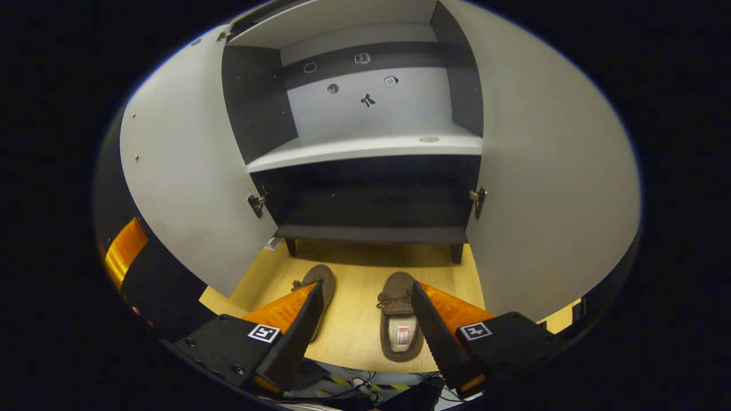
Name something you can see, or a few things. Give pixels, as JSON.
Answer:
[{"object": "label", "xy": [402, 334]}]

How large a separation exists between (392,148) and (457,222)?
23.3 cm

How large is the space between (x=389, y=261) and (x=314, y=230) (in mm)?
206

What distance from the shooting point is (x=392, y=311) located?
0.899ft

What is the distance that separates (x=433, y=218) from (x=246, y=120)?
514 millimetres

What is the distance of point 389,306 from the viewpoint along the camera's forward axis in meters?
0.287

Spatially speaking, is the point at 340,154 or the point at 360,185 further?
the point at 360,185

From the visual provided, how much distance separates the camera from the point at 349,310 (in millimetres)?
335

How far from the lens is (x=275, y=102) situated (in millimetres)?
403

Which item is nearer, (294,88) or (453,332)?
(453,332)

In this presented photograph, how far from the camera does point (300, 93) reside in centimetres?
44.3

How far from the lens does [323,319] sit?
317 mm

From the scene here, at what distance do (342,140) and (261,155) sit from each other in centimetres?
21.8

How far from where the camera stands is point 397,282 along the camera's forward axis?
338mm

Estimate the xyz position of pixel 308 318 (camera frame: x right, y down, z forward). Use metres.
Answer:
(-0.038, 0.082, 0.095)

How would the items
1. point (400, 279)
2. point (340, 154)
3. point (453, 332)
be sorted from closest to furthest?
1. point (453, 332)
2. point (340, 154)
3. point (400, 279)

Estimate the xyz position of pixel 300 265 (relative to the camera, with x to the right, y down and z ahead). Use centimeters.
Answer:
(-18.1, 17.5, 45.8)

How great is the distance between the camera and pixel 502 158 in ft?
0.560
